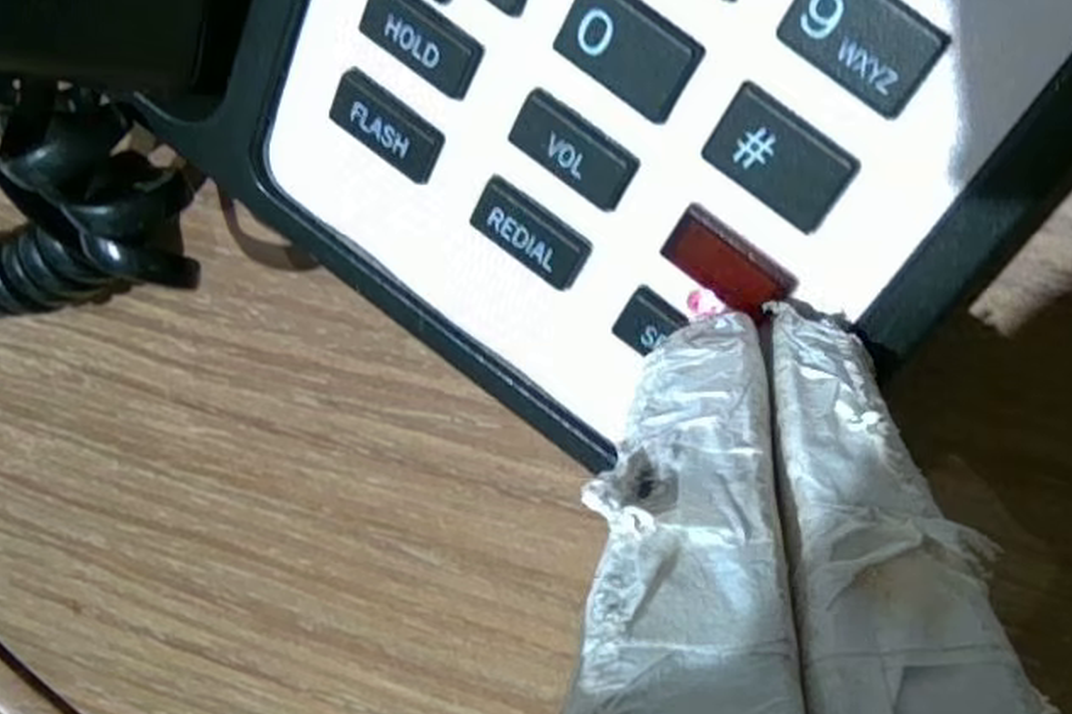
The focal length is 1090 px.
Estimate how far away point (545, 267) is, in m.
0.13
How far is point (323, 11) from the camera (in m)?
0.12
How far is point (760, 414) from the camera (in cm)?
10.3
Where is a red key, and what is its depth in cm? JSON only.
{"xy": [728, 262], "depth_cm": 11.8}
